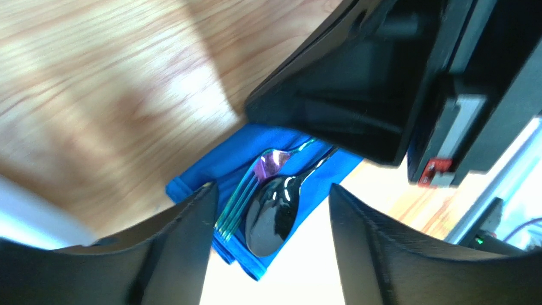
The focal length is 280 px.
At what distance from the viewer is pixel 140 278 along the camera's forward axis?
6.5cm

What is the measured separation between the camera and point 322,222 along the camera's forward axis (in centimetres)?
22.9

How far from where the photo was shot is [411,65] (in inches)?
3.87

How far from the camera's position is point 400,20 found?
0.080 meters

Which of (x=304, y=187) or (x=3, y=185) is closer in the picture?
(x=3, y=185)

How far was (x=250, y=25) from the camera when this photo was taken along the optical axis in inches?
5.86

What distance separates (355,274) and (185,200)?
0.072 m

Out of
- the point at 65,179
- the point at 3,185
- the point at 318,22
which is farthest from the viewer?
the point at 318,22

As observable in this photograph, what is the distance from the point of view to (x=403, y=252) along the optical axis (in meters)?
0.066

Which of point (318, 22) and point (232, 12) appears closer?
point (232, 12)

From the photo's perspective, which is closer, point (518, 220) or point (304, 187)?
point (304, 187)

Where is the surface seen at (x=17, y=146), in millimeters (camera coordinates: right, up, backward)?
(-100, 3, -110)

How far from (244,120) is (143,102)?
0.055 meters

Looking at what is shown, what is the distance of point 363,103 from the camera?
4.62 inches

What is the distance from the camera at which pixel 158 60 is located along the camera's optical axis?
12.9cm

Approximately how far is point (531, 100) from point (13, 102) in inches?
6.67

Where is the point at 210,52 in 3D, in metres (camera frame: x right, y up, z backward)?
(-0.030, 0.051, -0.141)

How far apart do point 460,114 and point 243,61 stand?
10.7cm

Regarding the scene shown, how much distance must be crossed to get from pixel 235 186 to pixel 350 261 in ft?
0.241

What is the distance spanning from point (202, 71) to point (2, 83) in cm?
7.6

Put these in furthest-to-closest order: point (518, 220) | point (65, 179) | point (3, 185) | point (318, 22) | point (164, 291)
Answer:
point (518, 220), point (318, 22), point (65, 179), point (3, 185), point (164, 291)

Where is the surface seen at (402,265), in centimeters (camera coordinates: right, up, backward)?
(3.1, -2.6, -6.4)

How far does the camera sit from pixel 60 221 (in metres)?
0.106
